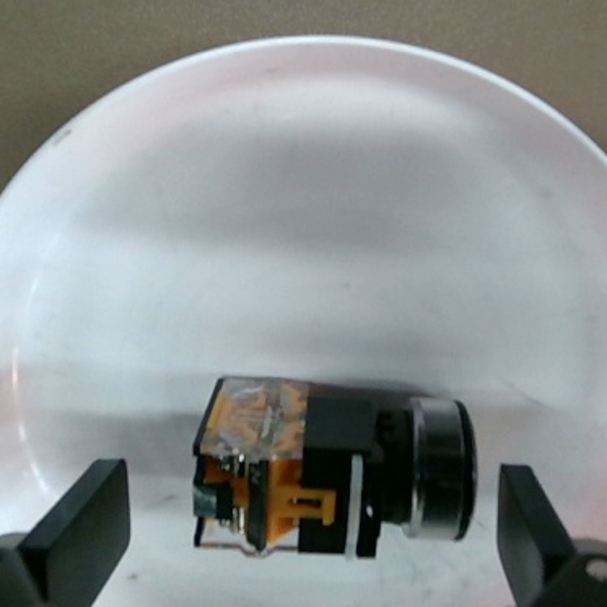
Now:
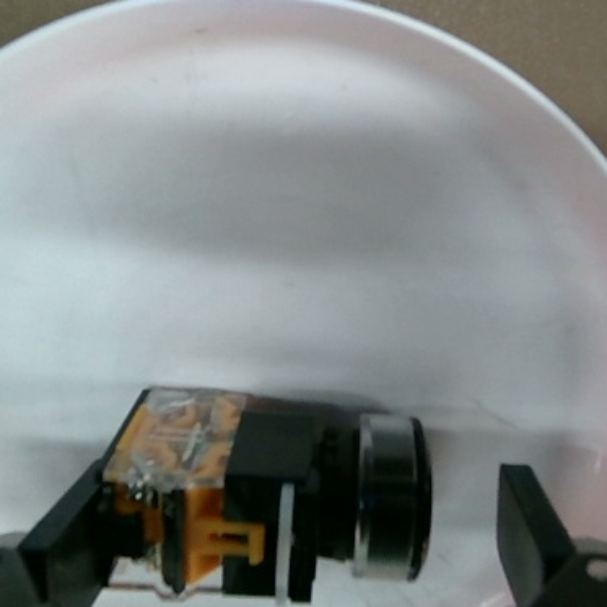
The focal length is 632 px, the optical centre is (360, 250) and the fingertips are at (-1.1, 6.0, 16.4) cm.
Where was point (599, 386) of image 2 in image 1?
out of view
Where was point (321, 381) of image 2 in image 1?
[373, 370]
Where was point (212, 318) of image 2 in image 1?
[277, 315]
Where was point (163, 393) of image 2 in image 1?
[235, 381]
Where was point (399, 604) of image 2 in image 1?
[443, 568]
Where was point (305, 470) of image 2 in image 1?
[370, 444]
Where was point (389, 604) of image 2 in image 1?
[434, 568]
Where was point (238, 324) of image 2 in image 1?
[300, 320]
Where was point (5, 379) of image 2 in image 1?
[96, 375]
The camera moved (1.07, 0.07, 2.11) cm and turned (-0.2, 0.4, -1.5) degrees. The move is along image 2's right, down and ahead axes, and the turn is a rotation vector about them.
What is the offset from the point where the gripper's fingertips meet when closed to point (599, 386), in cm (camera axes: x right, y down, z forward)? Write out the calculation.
Same point in image 1: out of view, so can't triangulate
Estimated depth ≈ 14.7 cm
Right of the camera = (x - centre x) · depth / focal length = (599 - 360) · 14.7 / 632 = 5.6 cm
Down from the camera = (y - centre y) · depth / focal length = (386 - 250) · 14.7 / 632 = 3.2 cm
Offset = (right, down, depth) - fingertips = (5.6, 3.2, 14.7) - (-1.1, 6.0, 16.4) = (6.7, -2.8, -1.7) cm
Between the fingers? no
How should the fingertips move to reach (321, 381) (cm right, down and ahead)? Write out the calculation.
Same point in image 1: (373, 370)
Lens distortion: small
With the camera's turn undone = (373, 370) rotated by (0.2, -0.4, 1.5) degrees = (365, 368)
Parallax in x = 365 - 321 = 44 px
Pixels from centre = 365 - 360 = 5 px
Depth = (focal length · move right - pixels from centre · move ahead) / parallax = (632 · 1.07 - 5 · 2.11) / 44 = (676.24 - 10.55) / 44 = 665.69 / 44 = 15.1 cm
Right of the camera = (x - centre x) · depth / focal length = (321 - 360) · 15.1 / 632 = -0.9 cm
Down from the camera = (y - centre y) · depth / focal length = (381 - 250) · 15.1 / 632 = 3.1 cm
Offset = (right, down, depth) - fingertips = (-0.9, 3.1, 15.1) - (-1.1, 6.0, 16.4) = (0.2, -2.9, -1.3) cm
Between the fingers? no
